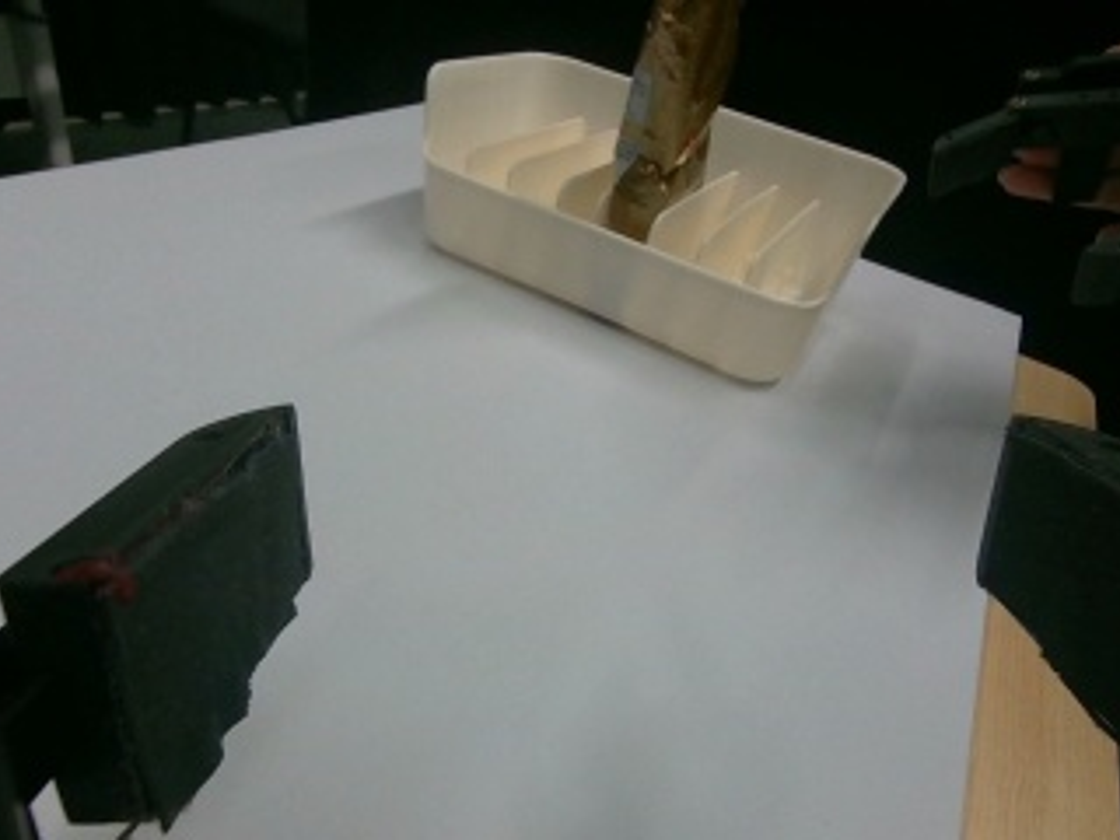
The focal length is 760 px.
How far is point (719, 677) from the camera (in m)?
0.227
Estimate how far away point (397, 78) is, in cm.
137.8
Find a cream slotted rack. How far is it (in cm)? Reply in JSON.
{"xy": [743, 323], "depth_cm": 34.9}
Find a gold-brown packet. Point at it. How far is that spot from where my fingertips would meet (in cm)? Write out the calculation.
Where the fingertips would meet: at (638, 471), depth: about 11.4 cm
Gold-brown packet: at (666, 106), depth: about 35.0 cm
Forward = object depth - fingertip depth = 35.0 - 11.4 = 23.6 cm
Right of the fingertips: about 3.3 cm
Down from the fingertips: about -15.2 cm
Distance = sqrt(forward^2 + right^2 + down^2) = sqrt(23.6^2 + 3.3^2 + (-15.2)^2) = 28.3 cm
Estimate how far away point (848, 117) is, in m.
0.836
